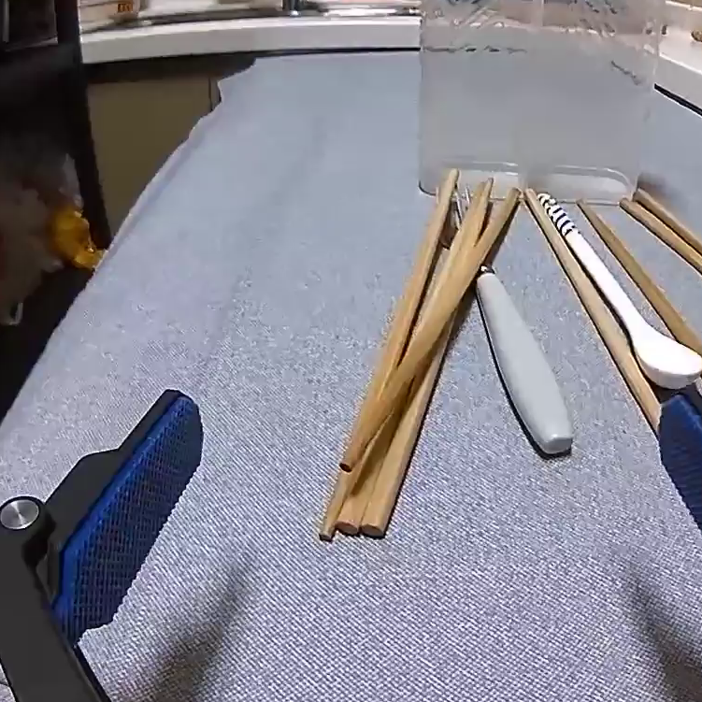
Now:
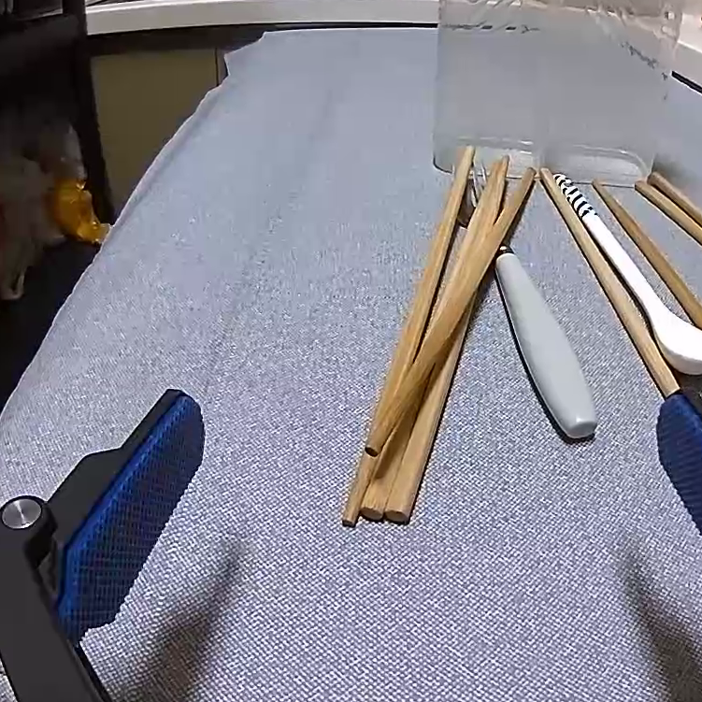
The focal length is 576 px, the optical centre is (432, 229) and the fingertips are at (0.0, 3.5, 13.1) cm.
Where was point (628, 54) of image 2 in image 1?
[612, 72]
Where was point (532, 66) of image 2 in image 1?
[515, 87]
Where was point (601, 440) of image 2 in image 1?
[578, 456]
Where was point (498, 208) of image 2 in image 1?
[481, 229]
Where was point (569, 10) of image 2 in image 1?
[551, 30]
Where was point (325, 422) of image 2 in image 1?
[306, 440]
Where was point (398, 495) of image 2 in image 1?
[374, 510]
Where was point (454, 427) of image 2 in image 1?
[431, 444]
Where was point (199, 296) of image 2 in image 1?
[186, 320]
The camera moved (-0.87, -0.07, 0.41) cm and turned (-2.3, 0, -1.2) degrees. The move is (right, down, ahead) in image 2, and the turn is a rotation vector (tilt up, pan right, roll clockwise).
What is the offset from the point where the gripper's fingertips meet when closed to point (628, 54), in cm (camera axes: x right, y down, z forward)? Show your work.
Same point in image 1: (612, 72)
Lens distortion: too large to triangulate
Depth by eye ≈ 31.7 cm
Right of the camera ≈ 11.6 cm
Down from the camera ≈ -10.4 cm
Offset = (right, down, depth) - fingertips = (11.6, -10.4, 31.7) - (0.0, 3.5, 13.1) = (11.6, -13.9, 18.6) cm
Between the fingers? no
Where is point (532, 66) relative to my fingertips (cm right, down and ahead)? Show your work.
Same point in image 1: (515, 87)
Lens distortion: too large to triangulate
Depth by eye ≈ 32.2 cm
Right of the camera ≈ 5.8 cm
Down from the camera ≈ -9.5 cm
Offset = (right, down, depth) - fingertips = (5.8, -9.5, 32.2) - (0.0, 3.5, 13.1) = (5.8, -13.0, 19.1) cm
Between the fingers? no
